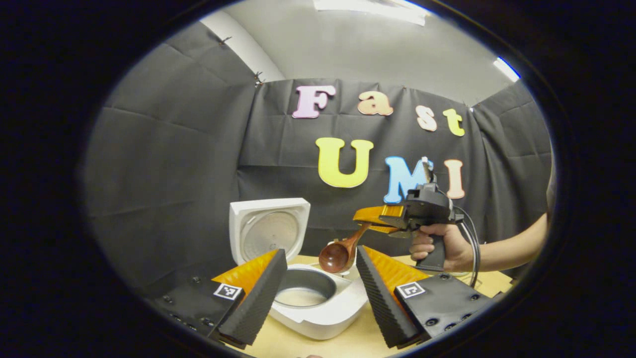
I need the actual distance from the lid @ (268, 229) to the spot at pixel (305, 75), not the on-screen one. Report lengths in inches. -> Roughly 120.4 in
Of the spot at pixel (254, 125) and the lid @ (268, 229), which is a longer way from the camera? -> The spot at pixel (254, 125)
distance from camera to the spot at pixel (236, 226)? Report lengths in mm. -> Roughly 293 mm
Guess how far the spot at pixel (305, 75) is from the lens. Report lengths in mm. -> Roughly 2334 mm
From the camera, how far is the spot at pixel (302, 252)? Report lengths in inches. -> Roughly 34.9 in
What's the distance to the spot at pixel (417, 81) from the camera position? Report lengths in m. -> Roughly 1.768 m
